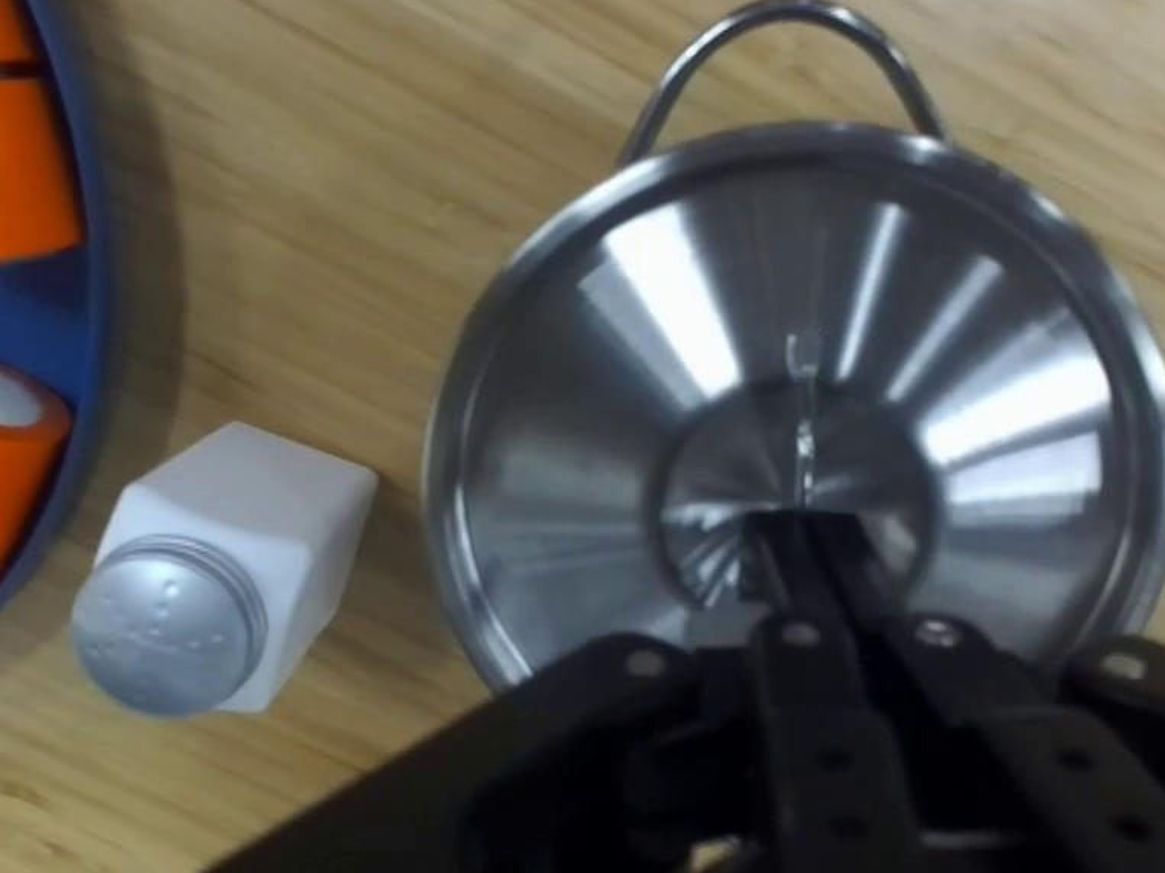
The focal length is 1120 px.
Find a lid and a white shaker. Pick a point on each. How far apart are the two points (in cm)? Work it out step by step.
Lid: at (565, 434), depth ≈ 18.8 cm
White shaker: at (229, 556), depth ≈ 18.7 cm
Gap in the image plane ≈ 5.9 cm
Depth gap = 18.8 − 18.7 = 0.1 cm
Straight-line distance = √(gap in the image plane² + depth gap²) = √(5.9² + 0.1²) = 5.9 cm
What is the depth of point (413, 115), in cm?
21.8
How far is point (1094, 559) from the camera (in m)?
0.183
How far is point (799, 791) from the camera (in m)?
0.093
